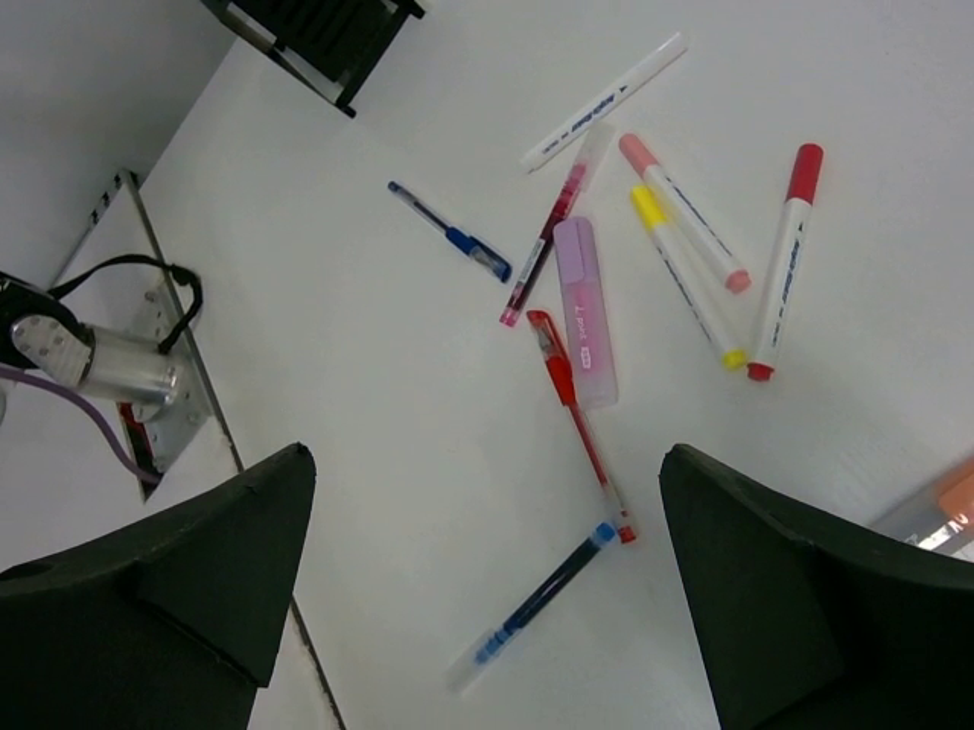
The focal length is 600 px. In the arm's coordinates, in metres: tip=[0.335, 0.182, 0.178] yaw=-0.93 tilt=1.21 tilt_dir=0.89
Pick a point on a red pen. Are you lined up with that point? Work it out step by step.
Red pen: pixel (582, 420)
Spot straight below the gripper: (695, 499)
Gap right in the image ≈ -0.060 m
Gap up in the image ≈ 0.047 m
Image right, in the arm's axes = (cos(yaw), sin(yaw)) = (cos(-0.93), sin(-0.93)) = (0.598, -0.802)
Image up, in the arm's axes = (-sin(yaw), cos(yaw)) = (0.802, 0.598)
Move = gap right · image right + gap up · image up = -0.060 · (0.598, -0.802) + 0.047 · (0.802, 0.598) = (0.002, 0.076) m
Target = tip + move = (0.335, 0.182) + (0.002, 0.076) = (0.337, 0.258) m
Length of the move = √(0.002² + 0.076²) = 0.076 m
Lined up (within 0.02 m)? 0.076 ≥ 0.02, so no
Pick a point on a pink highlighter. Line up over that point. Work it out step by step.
Pink highlighter: pixel (586, 314)
Spot straight below the gripper: (695, 499)
Gap right in the image ≈ -0.049 m
Gap up in the image ≈ 0.106 m
Image right, in the arm's axes = (cos(yaw), sin(yaw)) = (cos(-0.93), sin(-0.93)) = (0.598, -0.802)
Image up, in the arm's axes = (-sin(yaw), cos(yaw)) = (0.802, 0.598)
Move = gap right · image right + gap up · image up = -0.049 · (0.598, -0.802) + 0.106 · (0.802, 0.598) = (0.056, 0.103) m
Target = tip + move = (0.335, 0.182) + (0.056, 0.103) = (0.391, 0.285) m
Length of the move = √(0.056² + 0.103²) = 0.117 m
Lined up before moving (within 0.02 m)? 0.117 ≥ 0.02, so no
